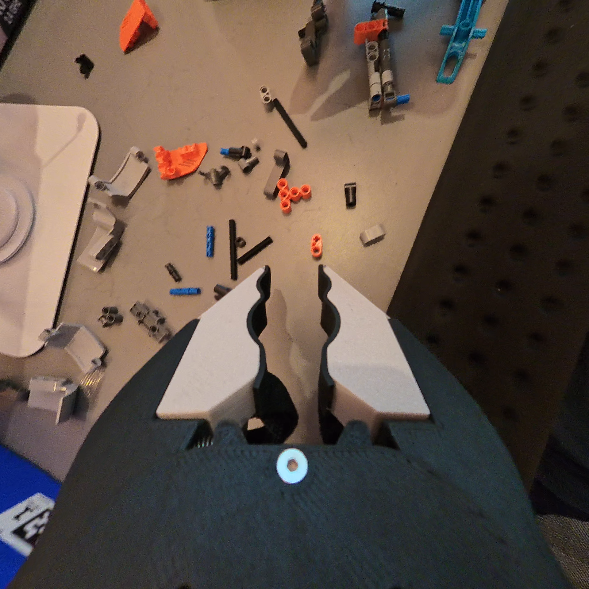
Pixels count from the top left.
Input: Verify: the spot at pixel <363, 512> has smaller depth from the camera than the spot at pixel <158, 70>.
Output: Yes
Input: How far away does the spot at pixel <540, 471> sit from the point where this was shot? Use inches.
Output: 9.9
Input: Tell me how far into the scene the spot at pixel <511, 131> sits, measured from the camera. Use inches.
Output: 5.8
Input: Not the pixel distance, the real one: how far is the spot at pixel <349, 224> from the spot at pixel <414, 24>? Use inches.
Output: 6.2
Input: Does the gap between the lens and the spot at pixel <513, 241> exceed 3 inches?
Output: Yes
